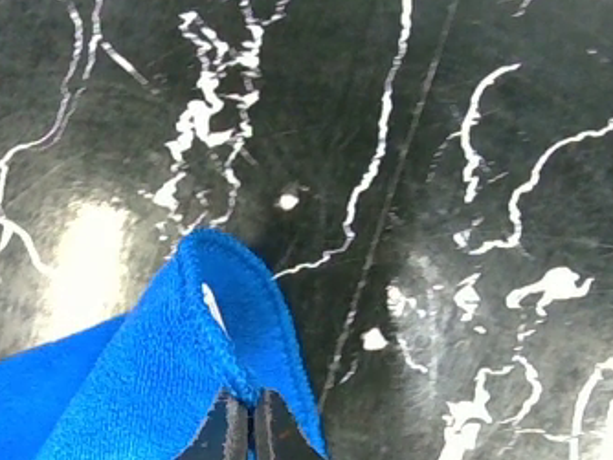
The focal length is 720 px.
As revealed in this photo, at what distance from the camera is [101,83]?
0.717ft

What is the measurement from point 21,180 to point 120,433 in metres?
0.09

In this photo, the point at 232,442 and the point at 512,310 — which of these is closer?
the point at 232,442

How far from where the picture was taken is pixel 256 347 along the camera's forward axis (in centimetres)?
20.2

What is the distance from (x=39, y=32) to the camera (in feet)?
0.72

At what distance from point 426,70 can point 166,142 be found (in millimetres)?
79

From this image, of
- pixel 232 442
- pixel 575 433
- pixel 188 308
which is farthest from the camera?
pixel 575 433

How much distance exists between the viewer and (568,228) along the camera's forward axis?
214mm

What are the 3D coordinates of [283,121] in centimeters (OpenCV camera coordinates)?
(-0.7, -3.1, 21.7)

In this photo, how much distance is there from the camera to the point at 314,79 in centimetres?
21.7

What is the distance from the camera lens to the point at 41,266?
0.719 feet

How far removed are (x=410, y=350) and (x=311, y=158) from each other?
0.07 meters

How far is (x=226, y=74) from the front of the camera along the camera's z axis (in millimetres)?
217

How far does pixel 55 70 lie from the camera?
0.22 m

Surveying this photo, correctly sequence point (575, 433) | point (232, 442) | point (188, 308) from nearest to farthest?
point (232, 442), point (188, 308), point (575, 433)

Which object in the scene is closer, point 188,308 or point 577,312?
point 188,308

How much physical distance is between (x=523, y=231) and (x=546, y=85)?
4.2cm

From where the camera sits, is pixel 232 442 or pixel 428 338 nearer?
pixel 232 442

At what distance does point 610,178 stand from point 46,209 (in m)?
0.17

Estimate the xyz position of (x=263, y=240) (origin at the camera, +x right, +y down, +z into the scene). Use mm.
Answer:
(-13, 4, 217)

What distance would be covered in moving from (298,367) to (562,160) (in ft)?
0.32

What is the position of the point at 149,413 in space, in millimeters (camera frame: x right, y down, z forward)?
(-42, 49, 185)

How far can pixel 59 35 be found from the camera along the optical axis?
0.718 ft
